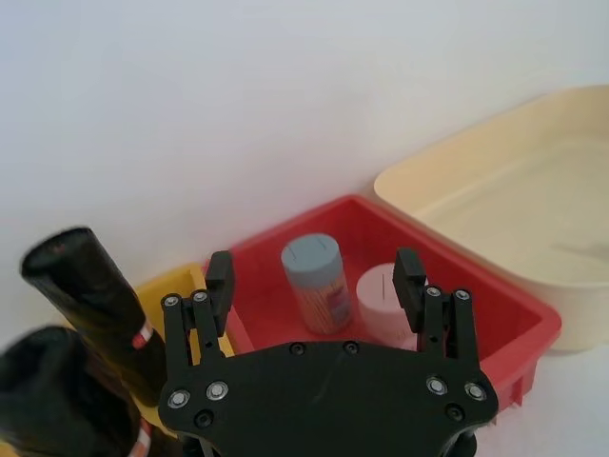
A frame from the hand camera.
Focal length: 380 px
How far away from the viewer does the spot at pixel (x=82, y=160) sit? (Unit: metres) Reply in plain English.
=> The spot at pixel (x=82, y=160) sits 0.295 metres from the camera.
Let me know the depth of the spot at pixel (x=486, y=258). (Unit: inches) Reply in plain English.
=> Relative to the camera, the spot at pixel (x=486, y=258) sits at a depth of 10.7 inches.
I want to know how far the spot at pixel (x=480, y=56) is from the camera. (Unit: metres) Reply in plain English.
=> In camera coordinates, the spot at pixel (x=480, y=56) has a depth of 0.445 metres.
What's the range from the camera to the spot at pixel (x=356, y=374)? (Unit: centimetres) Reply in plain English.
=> From the viewpoint of this photo, the spot at pixel (x=356, y=374) is 10.5 centimetres away.
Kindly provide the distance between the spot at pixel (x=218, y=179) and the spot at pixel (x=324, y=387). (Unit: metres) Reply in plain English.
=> Taking depth into account, the spot at pixel (x=218, y=179) and the spot at pixel (x=324, y=387) are 0.282 metres apart.
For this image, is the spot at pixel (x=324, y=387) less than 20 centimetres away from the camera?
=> Yes
